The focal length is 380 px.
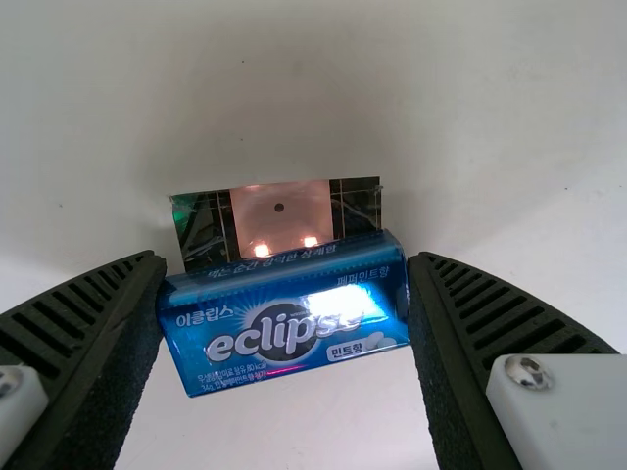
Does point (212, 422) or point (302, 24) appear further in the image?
point (212, 422)

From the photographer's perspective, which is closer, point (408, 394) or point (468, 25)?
point (468, 25)

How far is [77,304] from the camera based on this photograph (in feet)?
0.299

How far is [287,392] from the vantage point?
0.497 ft

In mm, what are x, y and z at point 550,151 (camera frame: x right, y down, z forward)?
(77, -25, 123)

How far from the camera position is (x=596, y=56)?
0.373 ft

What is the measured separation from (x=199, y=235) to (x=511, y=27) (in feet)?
0.372

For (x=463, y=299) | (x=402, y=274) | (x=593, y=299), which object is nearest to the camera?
(x=463, y=299)

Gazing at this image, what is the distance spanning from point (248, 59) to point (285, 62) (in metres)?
0.010

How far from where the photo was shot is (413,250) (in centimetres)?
13.4

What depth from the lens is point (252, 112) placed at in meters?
0.112

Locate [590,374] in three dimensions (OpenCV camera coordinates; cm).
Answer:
(4.7, 2.5, 6.4)

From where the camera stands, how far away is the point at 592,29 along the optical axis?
0.365 ft

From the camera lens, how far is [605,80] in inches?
4.58

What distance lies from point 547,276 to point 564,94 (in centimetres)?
6.5

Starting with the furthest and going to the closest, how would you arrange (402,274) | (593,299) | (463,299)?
(593,299), (402,274), (463,299)

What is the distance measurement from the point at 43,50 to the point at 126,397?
94 mm

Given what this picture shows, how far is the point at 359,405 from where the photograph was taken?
15.6cm

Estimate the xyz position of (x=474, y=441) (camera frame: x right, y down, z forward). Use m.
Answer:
(0.027, 0.035, 0.063)

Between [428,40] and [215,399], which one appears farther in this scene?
[215,399]

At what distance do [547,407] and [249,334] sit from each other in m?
0.079

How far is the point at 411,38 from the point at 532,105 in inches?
1.72

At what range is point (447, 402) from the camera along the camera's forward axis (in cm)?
7.7
